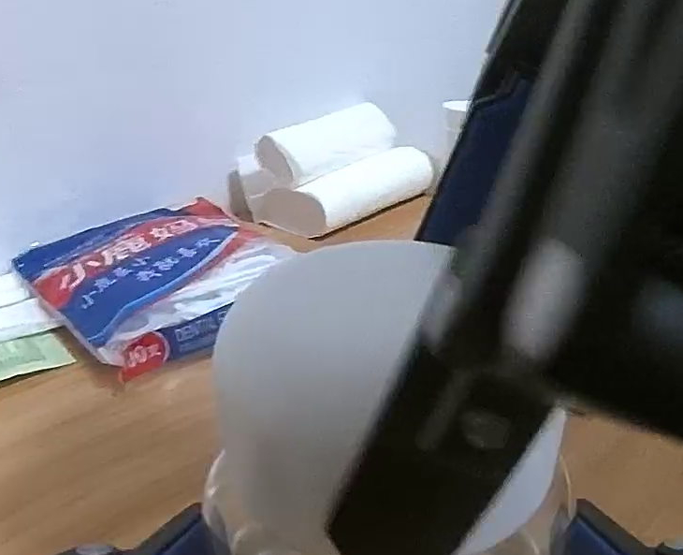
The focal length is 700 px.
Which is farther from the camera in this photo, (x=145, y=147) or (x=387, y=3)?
(x=387, y=3)

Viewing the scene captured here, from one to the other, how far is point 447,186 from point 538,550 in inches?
2.89

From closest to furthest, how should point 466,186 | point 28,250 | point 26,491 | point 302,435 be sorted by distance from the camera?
point 302,435, point 466,186, point 26,491, point 28,250

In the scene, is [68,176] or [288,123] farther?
[288,123]

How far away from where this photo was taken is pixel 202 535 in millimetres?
118

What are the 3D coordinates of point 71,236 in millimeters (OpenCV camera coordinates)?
(-164, -27, 404)

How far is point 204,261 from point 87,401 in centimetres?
8.8

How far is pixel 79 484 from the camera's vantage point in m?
0.232

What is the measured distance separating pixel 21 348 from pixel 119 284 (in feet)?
0.191

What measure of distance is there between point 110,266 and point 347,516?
278mm

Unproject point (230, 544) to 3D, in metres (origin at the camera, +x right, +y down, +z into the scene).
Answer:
(-0.020, 0.045, 0.114)

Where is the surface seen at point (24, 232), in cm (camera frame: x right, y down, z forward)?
(-18.7, -2.9, 38.4)

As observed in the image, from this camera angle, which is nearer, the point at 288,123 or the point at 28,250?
the point at 28,250

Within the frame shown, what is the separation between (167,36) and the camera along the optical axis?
407 millimetres

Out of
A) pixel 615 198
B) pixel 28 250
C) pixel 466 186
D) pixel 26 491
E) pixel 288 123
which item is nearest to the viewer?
pixel 615 198

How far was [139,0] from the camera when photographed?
0.387m

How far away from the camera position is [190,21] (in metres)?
0.414

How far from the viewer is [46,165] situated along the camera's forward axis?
38.2 cm

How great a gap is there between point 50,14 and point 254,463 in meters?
0.340

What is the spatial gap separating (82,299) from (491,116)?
0.247 m

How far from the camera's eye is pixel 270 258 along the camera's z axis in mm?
335

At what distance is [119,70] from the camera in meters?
0.394

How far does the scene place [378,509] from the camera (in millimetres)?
88
